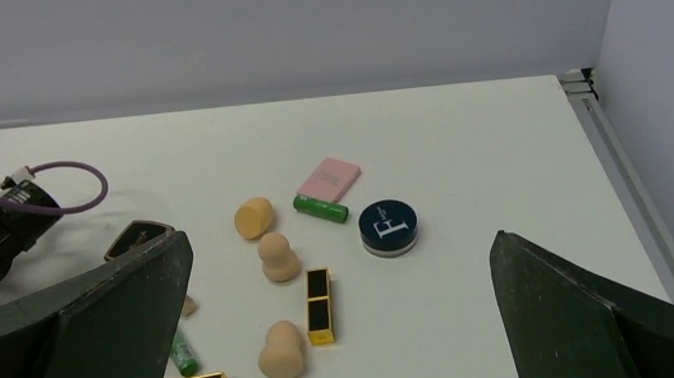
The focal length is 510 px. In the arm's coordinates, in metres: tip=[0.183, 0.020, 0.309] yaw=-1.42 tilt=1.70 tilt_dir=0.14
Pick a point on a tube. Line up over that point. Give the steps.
Tube: at (319, 206)
Going straight down, the gripper lands: below the picture
Gap right in the picture: about -0.074 m
Gap up in the picture: about 0.317 m
Picture right, in the arm's axes = (cos(yaw), sin(yaw)) = (cos(-1.42), sin(-1.42)) = (0.150, -0.989)
Picture up, in the arm's axes = (-sin(yaw), cos(yaw)) = (0.989, 0.150)
Move = gap right * picture right + gap up * picture up = -0.074 * (0.150, -0.989) + 0.317 * (0.989, 0.150) = (0.302, 0.121) m
Target = tip + move = (0.183, 0.020) + (0.302, 0.121) = (0.485, 0.141) m
Length of the move = sqrt(0.302^2 + 0.121^2) = 0.325 m
Lined up to begin with (within 0.02 m)? 0.325 >= 0.02, so no
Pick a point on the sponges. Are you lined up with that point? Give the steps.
Sponges: at (280, 350)
Going straight down, the gripper lands: below the picture
Gap right in the picture: about -0.096 m
Gap up in the picture: about 0.125 m
Picture right, in the arm's axes = (cos(yaw), sin(yaw)) = (cos(-1.42), sin(-1.42)) = (0.150, -0.989)
Picture up, in the arm's axes = (-sin(yaw), cos(yaw)) = (0.989, 0.150)
Move = gap right * picture right + gap up * picture up = -0.096 * (0.150, -0.989) + 0.125 * (0.989, 0.150) = (0.109, 0.114) m
Target = tip + move = (0.183, 0.020) + (0.109, 0.114) = (0.292, 0.134) m
Length of the move = sqrt(0.109^2 + 0.114^2) = 0.158 m
Lined up (within 0.02 m)? 0.158 >= 0.02, so no
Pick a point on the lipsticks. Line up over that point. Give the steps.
Lipsticks: at (317, 305)
Going straight down, the gripper lands: below the picture
Gap right in the picture: about -0.068 m
Gap up in the picture: about 0.175 m
Picture right, in the arm's axes = (cos(yaw), sin(yaw)) = (cos(-1.42), sin(-1.42)) = (0.150, -0.989)
Picture up, in the arm's axes = (-sin(yaw), cos(yaw)) = (0.989, 0.150)
Move = gap right * picture right + gap up * picture up = -0.068 * (0.150, -0.989) + 0.175 * (0.989, 0.150) = (0.163, 0.094) m
Target = tip + move = (0.183, 0.020) + (0.163, 0.094) = (0.346, 0.114) m
Length of the move = sqrt(0.163^2 + 0.094^2) = 0.188 m
Lined up to begin with (within 0.02 m)? 0.188 >= 0.02, so no
